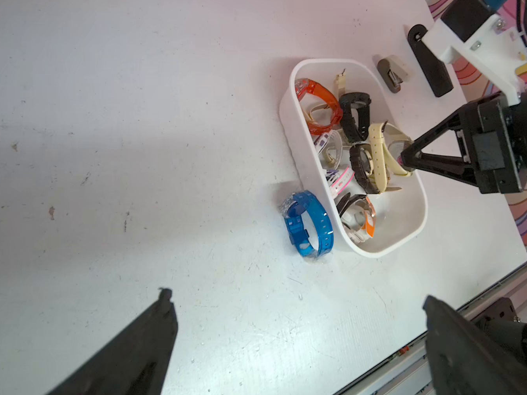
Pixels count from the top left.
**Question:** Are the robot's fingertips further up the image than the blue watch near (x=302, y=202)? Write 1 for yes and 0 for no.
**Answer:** 0

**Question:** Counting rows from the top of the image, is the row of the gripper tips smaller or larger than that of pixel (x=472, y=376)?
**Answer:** smaller

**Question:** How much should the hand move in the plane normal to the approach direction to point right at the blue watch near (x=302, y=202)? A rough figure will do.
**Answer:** right 0.01 meters, down 0.08 meters

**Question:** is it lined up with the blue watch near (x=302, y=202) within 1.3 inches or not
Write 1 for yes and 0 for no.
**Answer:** 0

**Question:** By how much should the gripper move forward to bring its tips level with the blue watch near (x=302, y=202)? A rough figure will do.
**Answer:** 0.18 meters

